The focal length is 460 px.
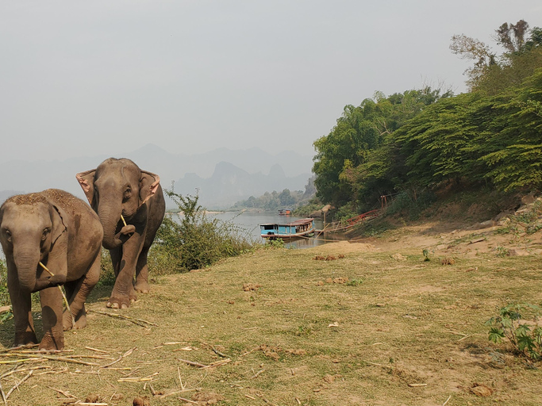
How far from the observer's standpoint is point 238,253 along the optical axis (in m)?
16.0

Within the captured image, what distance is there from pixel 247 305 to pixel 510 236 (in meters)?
8.54

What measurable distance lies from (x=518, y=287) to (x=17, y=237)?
22.9 ft

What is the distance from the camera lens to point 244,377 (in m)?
4.47

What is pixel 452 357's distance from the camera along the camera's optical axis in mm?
4699

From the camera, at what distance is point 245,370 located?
4.63 meters

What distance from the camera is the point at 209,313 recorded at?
7.22 metres

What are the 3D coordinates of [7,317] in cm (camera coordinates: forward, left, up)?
(674, 382, -166)

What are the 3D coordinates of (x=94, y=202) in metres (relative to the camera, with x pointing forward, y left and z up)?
(7.78, 2.95, 0.01)

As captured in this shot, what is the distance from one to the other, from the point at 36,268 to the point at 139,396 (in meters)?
1.84

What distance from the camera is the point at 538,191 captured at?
1785cm

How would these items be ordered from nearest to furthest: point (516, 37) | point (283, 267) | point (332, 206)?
1. point (283, 267)
2. point (516, 37)
3. point (332, 206)

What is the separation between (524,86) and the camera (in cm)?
2153

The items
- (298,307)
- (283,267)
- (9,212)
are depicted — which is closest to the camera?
(9,212)

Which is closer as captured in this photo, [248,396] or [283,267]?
[248,396]

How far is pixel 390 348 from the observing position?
5.12 meters

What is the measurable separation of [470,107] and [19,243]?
27183 mm

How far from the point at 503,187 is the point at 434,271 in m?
11.6

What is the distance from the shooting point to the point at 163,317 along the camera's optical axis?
7025mm

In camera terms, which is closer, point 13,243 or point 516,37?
point 13,243

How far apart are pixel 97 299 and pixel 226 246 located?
7.04 metres

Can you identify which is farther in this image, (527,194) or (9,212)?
(527,194)

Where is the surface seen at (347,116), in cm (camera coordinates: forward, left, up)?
(5418, -907, 1014)
